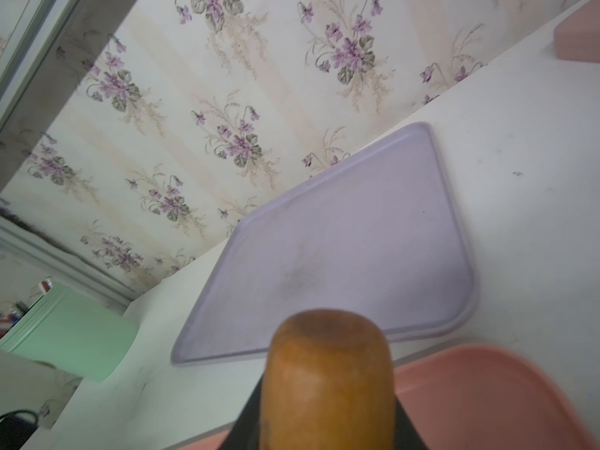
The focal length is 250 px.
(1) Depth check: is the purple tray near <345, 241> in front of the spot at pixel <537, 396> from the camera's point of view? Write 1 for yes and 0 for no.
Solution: 0
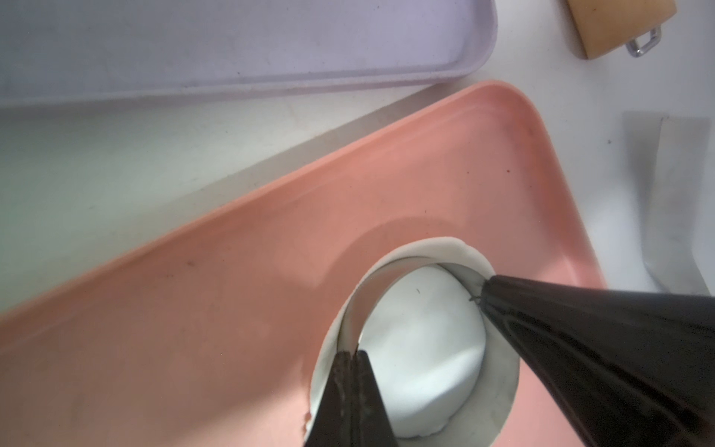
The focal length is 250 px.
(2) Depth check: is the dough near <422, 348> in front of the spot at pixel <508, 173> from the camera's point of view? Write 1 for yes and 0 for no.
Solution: 1
